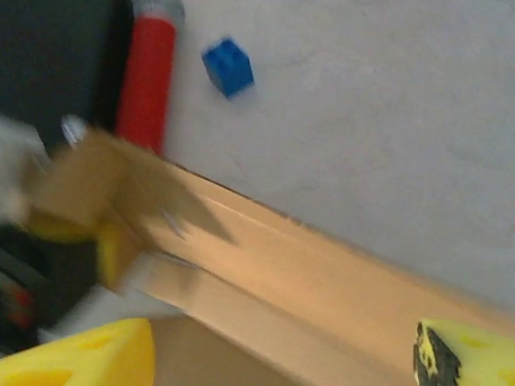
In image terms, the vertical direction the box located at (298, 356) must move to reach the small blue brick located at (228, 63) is up.
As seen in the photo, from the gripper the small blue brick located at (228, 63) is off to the left.
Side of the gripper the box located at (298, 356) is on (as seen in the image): right
